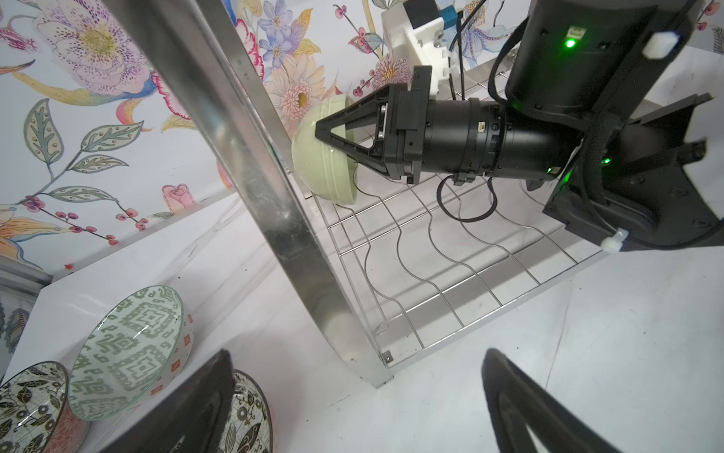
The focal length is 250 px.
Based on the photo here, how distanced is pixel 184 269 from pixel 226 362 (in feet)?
1.17

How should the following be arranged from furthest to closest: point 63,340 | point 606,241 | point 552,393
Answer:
point 63,340
point 552,393
point 606,241

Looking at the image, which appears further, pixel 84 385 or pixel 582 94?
pixel 84 385

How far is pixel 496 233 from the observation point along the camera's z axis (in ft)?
0.98

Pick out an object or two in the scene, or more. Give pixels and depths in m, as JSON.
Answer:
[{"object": "pale green bowl", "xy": [313, 173], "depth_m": 0.267}, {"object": "dish rack", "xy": [270, 188], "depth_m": 0.105}]

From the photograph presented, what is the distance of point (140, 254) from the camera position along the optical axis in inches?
16.33

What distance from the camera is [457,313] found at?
0.26 m

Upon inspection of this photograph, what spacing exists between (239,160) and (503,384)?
0.12m

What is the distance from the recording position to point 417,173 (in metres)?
0.21

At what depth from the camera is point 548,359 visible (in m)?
0.22

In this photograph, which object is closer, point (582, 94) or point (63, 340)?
point (582, 94)

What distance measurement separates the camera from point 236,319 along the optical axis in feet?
1.02

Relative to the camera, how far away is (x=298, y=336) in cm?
28.3

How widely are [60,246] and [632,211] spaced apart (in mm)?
746

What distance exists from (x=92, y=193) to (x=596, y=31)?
24.42 inches

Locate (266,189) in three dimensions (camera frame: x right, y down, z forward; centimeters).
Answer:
(-3.8, -1.2, 10.4)

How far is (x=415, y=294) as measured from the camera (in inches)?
11.02

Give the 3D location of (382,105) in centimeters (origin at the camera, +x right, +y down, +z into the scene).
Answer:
(2.1, -9.2, 22.0)
